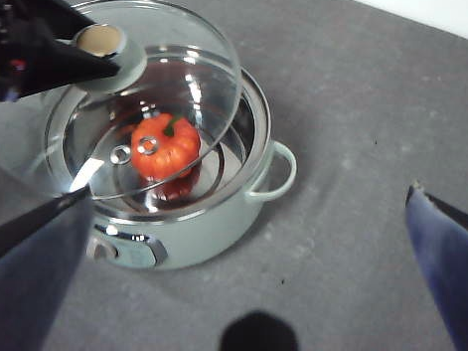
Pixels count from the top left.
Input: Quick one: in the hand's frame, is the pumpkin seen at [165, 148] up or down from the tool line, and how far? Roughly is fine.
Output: 6 in down.
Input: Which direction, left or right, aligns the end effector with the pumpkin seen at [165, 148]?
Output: Left.
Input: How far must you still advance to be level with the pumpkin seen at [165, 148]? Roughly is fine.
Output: 13 in.
